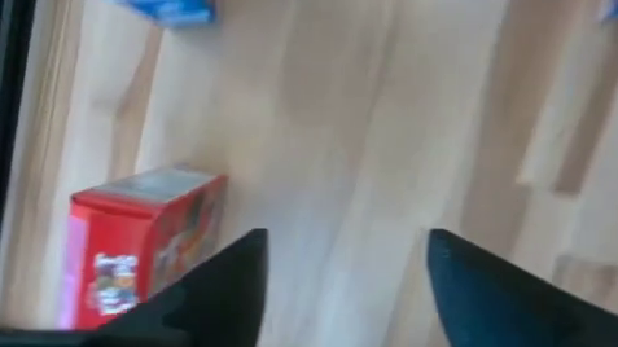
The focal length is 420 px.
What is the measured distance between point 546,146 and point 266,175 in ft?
0.634

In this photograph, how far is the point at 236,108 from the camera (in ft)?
0.972

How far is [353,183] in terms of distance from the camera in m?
0.296

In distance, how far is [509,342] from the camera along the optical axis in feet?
0.229

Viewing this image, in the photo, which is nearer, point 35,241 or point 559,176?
point 559,176

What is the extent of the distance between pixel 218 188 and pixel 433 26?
179 millimetres

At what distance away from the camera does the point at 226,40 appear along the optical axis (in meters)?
0.291

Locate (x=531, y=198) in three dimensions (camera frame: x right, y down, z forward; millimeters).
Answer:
(154, 17, 286)

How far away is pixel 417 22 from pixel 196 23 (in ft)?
0.489

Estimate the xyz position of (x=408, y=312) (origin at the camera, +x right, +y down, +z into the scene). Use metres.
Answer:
(0.073, 0.102, 0.304)

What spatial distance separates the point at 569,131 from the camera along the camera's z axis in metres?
0.278

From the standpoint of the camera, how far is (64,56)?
30.3 cm

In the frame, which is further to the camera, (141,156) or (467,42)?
(141,156)

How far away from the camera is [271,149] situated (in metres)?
0.298

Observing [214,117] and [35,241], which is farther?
[35,241]

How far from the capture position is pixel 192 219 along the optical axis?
9.32 inches

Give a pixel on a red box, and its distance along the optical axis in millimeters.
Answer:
(145, 251), 187 millimeters

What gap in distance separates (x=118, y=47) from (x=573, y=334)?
1.038 ft
